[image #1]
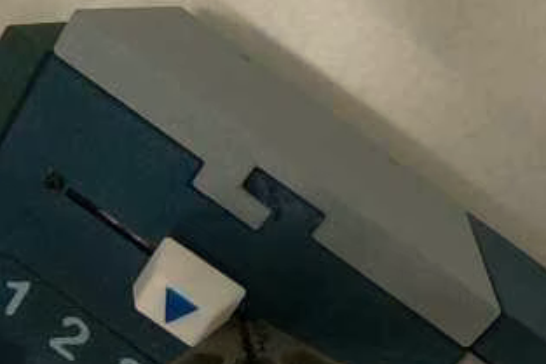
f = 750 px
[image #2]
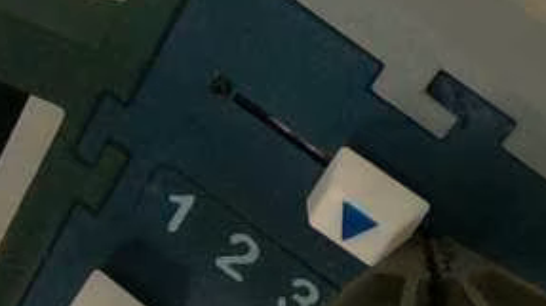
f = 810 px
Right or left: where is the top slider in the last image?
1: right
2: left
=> 1
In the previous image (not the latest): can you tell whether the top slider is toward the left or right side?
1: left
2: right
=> 1
